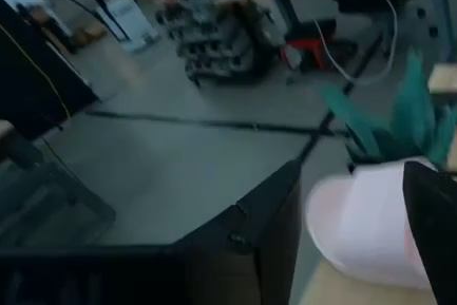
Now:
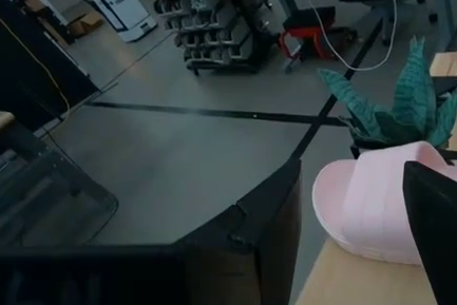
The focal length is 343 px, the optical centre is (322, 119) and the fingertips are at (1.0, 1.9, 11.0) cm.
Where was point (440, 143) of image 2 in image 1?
[439, 158]
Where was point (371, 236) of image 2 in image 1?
[366, 259]
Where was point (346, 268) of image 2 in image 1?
[342, 289]
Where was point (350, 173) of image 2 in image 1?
[346, 192]
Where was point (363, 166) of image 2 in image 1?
[360, 183]
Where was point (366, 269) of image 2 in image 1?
[362, 291]
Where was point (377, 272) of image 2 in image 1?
[374, 294]
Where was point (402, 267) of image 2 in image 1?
[399, 289]
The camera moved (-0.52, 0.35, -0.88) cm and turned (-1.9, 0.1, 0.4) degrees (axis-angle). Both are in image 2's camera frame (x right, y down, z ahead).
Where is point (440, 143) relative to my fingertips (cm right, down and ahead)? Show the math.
Same point in image 1: (439, 158)
Lens distortion: small
With the camera's turn undone = (439, 158) rotated by (1.9, -0.1, -0.4) degrees = (438, 146)
Shift in y = 146 - 143 = 3 px, too small to triangulate
Estimated depth ≈ 34.6 cm
Right of the camera = (x - centre x) · depth / focal length = (440 - 322) · 34.6 / 343 = 11.9 cm
Down from the camera = (y - centre y) · depth / focal length = (143 - 119) · 34.6 / 343 = 2.4 cm
Offset = (right, down, depth) - fingertips = (11.9, 2.4, 34.6) - (1.0, 1.9, 11.0) = (10.9, 0.5, 23.6) cm
Is that point where the fingertips would close? no
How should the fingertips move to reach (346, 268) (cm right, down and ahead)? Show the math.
Same point in image 1: (342, 289)
Lens distortion: small
With the camera's turn undone = (342, 289) rotated by (1.9, -0.1, -0.4) degrees = (342, 275)
Shift in y = 275 - 268 = 7 px, too small to triangulate
Estimated depth ≈ 30.5 cm
Right of the camera ≈ 2.2 cm
Down from the camera ≈ 13.4 cm
Offset = (right, down, depth) - fingertips = (2.2, 13.4, 30.5) - (1.0, 1.9, 11.0) = (1.2, 11.5, 19.5) cm
Is that point where the fingertips would close? no
